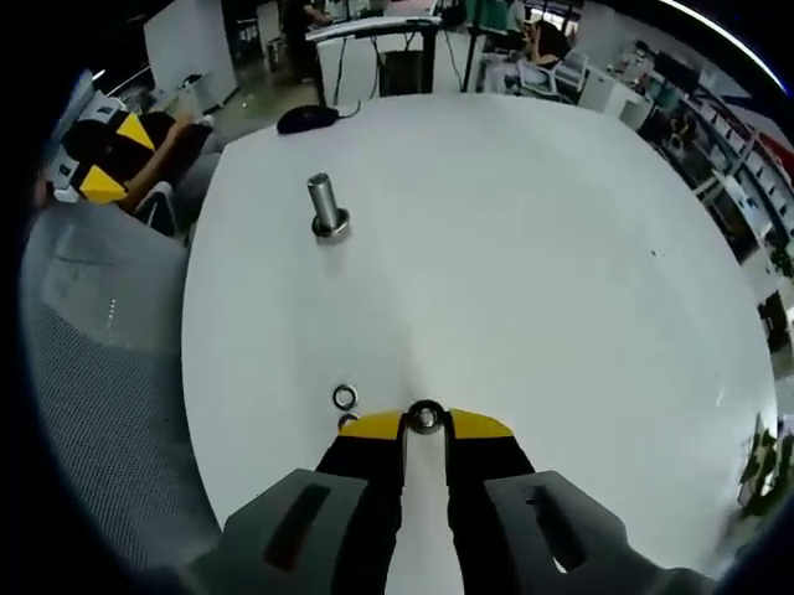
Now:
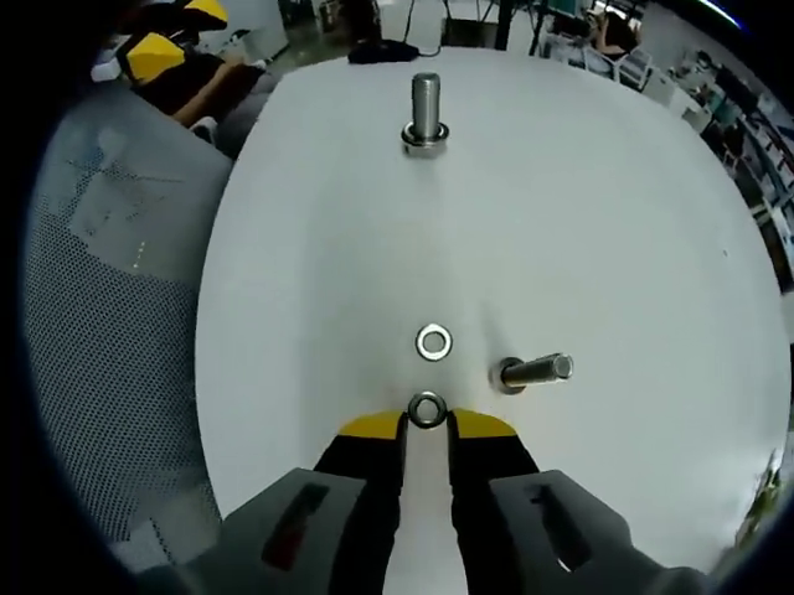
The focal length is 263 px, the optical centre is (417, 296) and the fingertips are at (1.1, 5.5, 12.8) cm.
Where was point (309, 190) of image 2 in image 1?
[250, 283]
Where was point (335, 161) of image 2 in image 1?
[267, 253]
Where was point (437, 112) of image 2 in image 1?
[335, 204]
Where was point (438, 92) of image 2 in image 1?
[331, 190]
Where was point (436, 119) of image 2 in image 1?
[335, 211]
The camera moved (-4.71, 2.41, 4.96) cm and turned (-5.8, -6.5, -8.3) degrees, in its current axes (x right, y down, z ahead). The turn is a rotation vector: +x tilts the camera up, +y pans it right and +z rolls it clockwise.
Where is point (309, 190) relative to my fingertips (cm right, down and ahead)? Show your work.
Match in image 1: (250, 283)
Lens distortion: too large to triangulate
Depth ~ 17.5 cm
Right of the camera ~ -8.2 cm
Down from the camera ~ -8.0 cm
From the fingertips = (right, down, depth) - fingertips = (-8.2, -8.0, 17.5) - (1.1, 5.5, 12.8) = (-9.3, -13.5, 4.7) cm
Between the fingers? no
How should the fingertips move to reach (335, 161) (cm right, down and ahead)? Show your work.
Match in image 1: (267, 253)
Lens distortion: too large to triangulate
Depth ~ 18.6 cm
Right of the camera ~ -6.6 cm
Down from the camera ~ -11.0 cm
From the fingertips = (right, down, depth) - fingertips = (-6.6, -11.0, 18.6) - (1.1, 5.5, 12.8) = (-7.7, -16.5, 5.8) cm
Between the fingers? no
